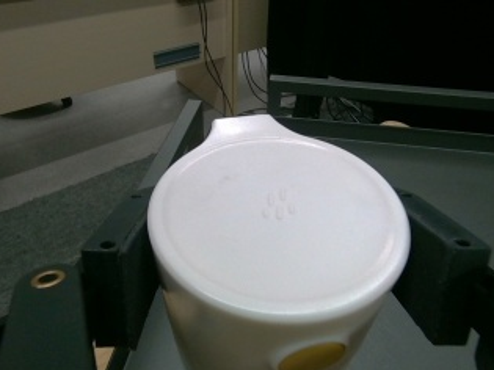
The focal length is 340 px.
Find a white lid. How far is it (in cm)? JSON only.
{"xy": [279, 231], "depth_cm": 7.5}
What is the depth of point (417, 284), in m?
0.08
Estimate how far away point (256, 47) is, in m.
1.75
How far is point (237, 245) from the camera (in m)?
0.07
